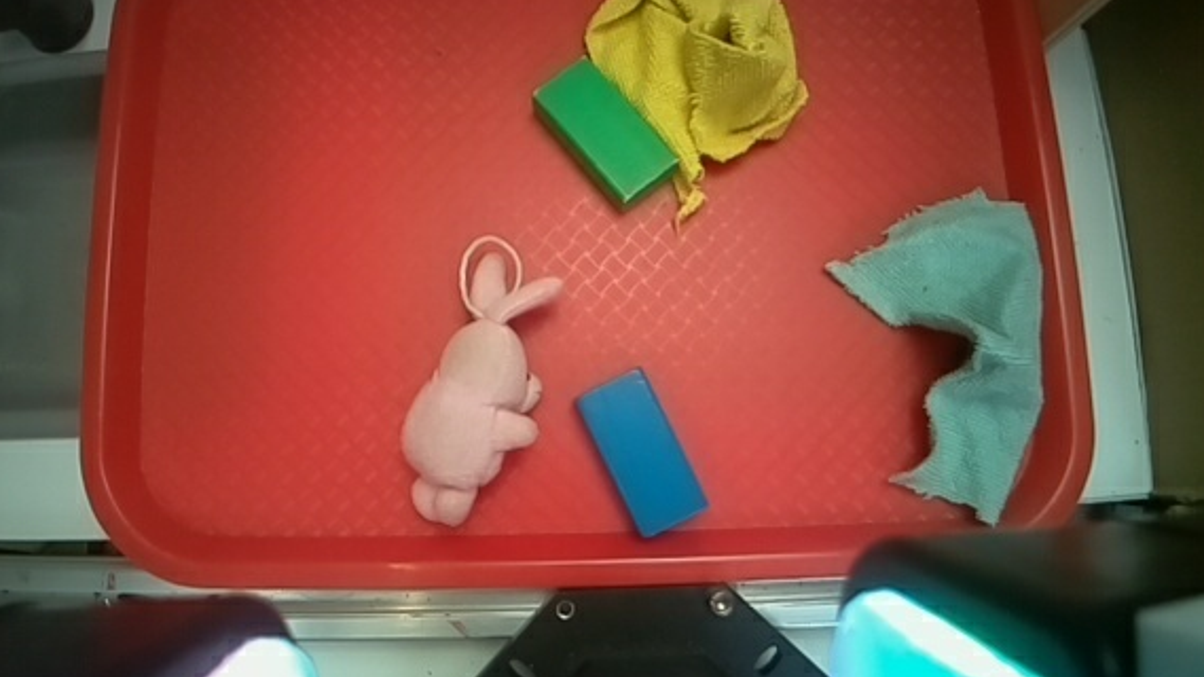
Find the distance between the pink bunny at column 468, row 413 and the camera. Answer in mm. The pink bunny at column 468, row 413 sits about 252 millimetres away.
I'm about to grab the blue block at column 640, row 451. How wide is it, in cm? That'd be about 2.9 centimetres.
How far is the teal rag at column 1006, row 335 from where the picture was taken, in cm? Looks like 26.4 centimetres.
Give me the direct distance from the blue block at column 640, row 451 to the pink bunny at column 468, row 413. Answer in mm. The distance is about 67 millimetres.
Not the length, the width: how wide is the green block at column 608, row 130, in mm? I'd say 29 millimetres.
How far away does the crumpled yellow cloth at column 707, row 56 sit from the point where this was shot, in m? The crumpled yellow cloth at column 707, row 56 sits about 0.256 metres away.
